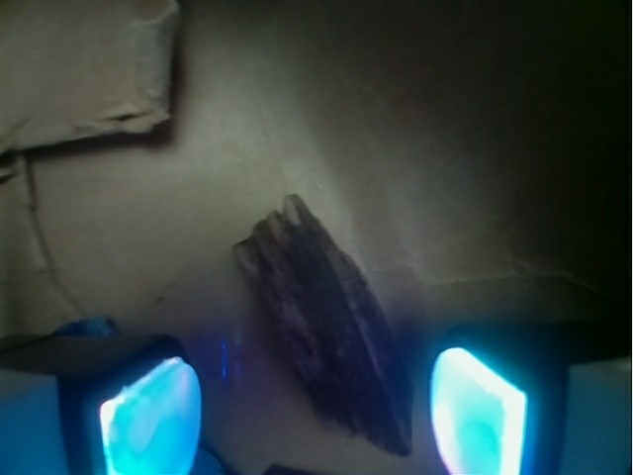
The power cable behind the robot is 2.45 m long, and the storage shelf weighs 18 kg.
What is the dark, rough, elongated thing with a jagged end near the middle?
It looks like a piece of wood or bark.
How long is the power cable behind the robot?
The power cable is 2.45 m long.
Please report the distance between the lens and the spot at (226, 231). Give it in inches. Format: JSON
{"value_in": 3.2}
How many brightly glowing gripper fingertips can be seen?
Two fingertips.
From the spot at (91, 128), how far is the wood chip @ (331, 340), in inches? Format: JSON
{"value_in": 3.0}
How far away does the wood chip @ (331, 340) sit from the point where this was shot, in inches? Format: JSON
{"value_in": 3.1}
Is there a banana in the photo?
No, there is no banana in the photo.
